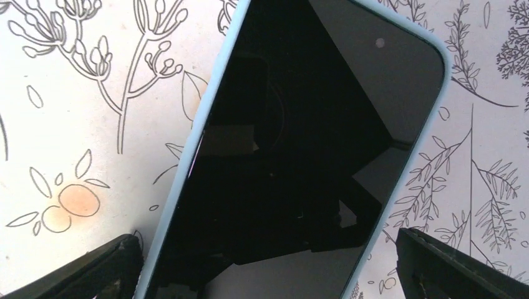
In this picture, the phone is positioned, with respect to the light blue case at pixel (181, 177), to the right.
Along the image's vertical axis, the phone is displaced from the light blue case at pixel (181, 177) in this direction: up.
